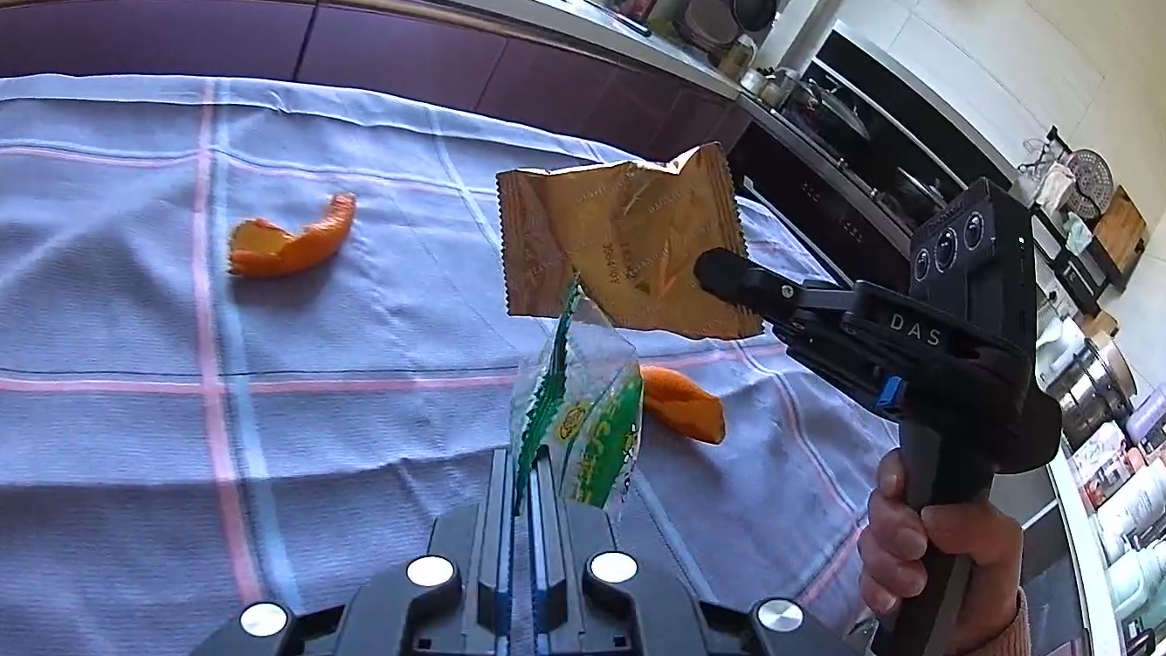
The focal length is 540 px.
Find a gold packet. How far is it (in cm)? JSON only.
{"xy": [629, 228], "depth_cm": 21.7}
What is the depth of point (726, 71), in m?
1.778
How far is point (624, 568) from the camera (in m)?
0.078
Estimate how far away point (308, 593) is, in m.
0.135
